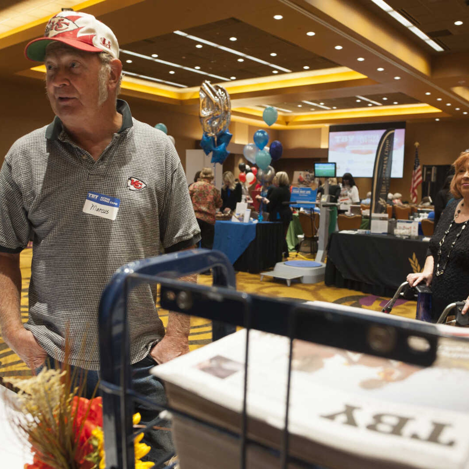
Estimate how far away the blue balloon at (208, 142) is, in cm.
676.6
